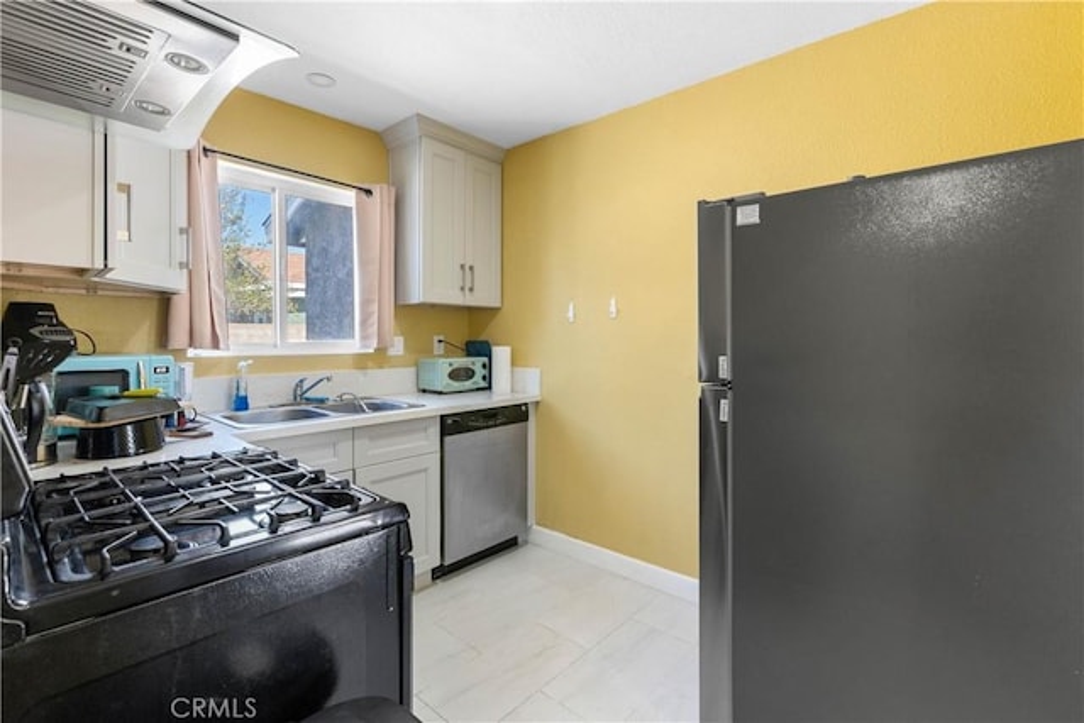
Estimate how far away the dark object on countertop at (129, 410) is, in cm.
144.7
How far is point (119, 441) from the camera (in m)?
1.434
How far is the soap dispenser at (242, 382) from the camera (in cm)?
239.3
